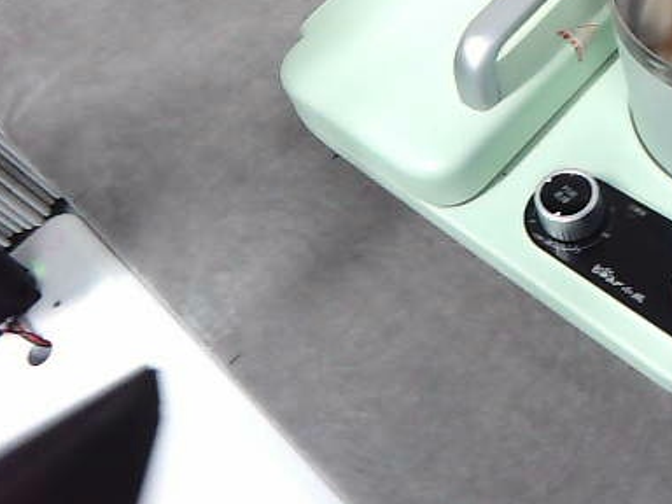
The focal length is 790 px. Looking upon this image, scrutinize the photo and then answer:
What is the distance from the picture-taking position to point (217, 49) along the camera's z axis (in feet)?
2.202

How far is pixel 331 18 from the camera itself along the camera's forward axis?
50.2cm

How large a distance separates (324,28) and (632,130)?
204mm

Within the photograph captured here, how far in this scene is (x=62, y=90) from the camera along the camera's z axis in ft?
2.379

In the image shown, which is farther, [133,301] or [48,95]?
[48,95]

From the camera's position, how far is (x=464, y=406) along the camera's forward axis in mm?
434

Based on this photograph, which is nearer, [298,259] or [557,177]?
[557,177]

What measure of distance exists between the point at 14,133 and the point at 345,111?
0.384m

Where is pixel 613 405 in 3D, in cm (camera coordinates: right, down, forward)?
(14.3, 8.0, 40.3)

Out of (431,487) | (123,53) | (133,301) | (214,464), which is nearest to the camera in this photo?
(431,487)

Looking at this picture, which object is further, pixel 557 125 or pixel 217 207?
pixel 217 207

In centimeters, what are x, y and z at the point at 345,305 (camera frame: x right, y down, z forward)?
(0.6, 3.3, 49.7)

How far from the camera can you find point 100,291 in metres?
0.583

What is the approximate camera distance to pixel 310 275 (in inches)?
20.43

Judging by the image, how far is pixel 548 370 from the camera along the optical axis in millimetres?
425

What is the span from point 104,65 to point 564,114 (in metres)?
0.449

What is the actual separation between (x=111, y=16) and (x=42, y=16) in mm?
87

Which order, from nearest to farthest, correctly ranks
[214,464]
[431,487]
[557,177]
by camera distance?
1. [557,177]
2. [431,487]
3. [214,464]

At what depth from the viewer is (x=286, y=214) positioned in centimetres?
55.3

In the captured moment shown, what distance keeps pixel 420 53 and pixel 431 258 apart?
12.6cm

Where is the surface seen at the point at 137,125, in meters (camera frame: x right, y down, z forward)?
(-0.161, -0.104, 0.662)

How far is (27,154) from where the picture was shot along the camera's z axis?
2.283ft

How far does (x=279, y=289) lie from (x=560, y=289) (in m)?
0.202
